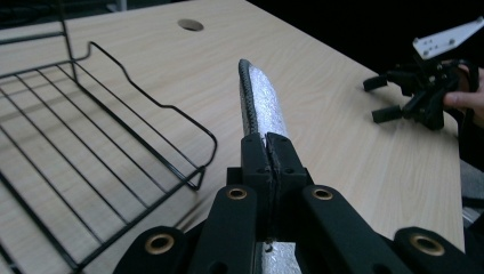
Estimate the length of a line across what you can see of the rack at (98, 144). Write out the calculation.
True size ≈ 16.7 cm
Edges: (9, 191), (136, 84)
Size in pixels = sqrt((136 - 9)^2 + (191 - 84)^2) = 166 px
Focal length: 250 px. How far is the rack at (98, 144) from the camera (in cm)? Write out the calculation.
Distance = focal length * true size / size in pixels = 250 * 16.7 / 166 = 25.2 cm
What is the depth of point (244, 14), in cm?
57.7
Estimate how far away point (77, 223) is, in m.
0.192
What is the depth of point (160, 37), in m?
0.409
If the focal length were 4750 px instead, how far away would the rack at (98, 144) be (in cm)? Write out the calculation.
Distance = focal length * true size / size in pixels = 4750 * 16.7 / 166 = 477.9 cm
